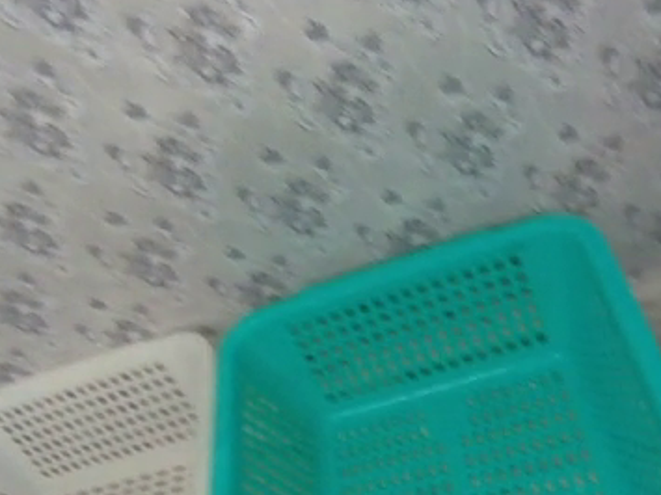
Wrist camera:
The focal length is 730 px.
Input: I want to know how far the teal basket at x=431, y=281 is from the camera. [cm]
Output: ~49.2 centimetres.
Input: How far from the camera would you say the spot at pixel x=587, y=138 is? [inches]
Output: ~18.3 inches.
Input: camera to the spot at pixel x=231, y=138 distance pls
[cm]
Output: ~44.3 centimetres.
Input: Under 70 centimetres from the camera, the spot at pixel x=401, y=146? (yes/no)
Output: Yes.
